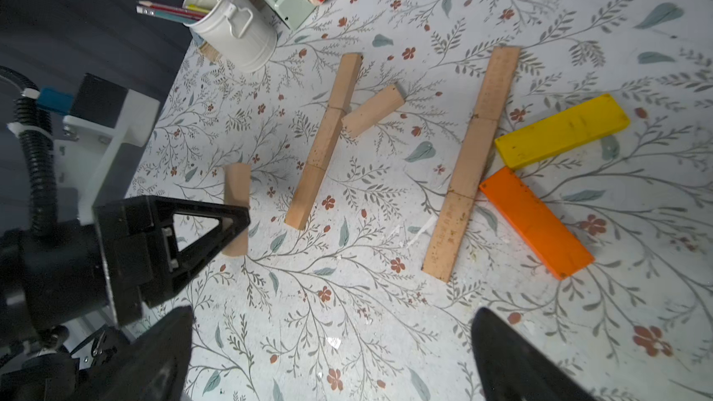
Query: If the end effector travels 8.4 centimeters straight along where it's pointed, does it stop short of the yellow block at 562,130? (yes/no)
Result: yes
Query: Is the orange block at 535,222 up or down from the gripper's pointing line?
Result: down
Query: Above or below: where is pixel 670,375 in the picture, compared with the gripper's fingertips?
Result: below
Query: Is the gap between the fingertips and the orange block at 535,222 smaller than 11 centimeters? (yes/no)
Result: no
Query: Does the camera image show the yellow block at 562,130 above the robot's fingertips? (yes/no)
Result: yes
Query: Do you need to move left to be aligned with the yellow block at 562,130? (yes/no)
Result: no
